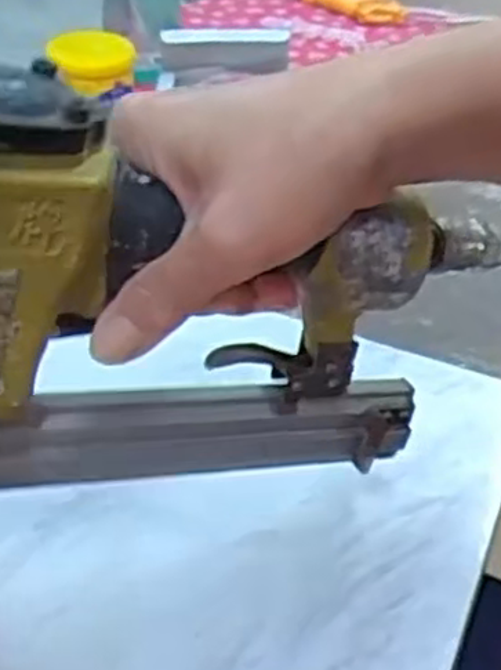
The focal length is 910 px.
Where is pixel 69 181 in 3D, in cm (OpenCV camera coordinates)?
(-5.2, -4.4, 25.8)

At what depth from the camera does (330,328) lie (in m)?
0.368

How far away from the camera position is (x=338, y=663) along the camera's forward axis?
38.3cm

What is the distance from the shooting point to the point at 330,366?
1.247ft

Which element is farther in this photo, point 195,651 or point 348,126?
point 195,651

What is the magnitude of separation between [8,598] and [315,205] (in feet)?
0.751

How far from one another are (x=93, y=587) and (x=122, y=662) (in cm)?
4.0

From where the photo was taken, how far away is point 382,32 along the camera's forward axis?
105.4cm

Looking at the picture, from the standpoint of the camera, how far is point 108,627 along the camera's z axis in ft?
1.260

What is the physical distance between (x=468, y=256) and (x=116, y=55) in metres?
0.525

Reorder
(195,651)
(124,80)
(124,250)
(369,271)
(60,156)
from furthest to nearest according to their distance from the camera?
(124,80), (195,651), (369,271), (124,250), (60,156)

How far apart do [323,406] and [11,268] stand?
6.88 inches

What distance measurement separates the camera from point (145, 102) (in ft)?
0.979

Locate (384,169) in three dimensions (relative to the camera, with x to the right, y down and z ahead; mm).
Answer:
(42, -53, 298)

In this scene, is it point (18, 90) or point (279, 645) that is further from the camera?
point (279, 645)

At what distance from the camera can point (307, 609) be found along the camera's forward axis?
1.322ft

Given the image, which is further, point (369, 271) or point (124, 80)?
point (124, 80)

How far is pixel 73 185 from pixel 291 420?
0.547ft

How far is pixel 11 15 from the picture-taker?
3.420ft

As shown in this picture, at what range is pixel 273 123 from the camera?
10.99 inches

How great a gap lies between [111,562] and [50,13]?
838mm

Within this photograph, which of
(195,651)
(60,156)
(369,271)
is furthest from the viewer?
(195,651)

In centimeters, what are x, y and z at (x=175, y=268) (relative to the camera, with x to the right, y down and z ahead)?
(-2.4, -2.1, 28.9)
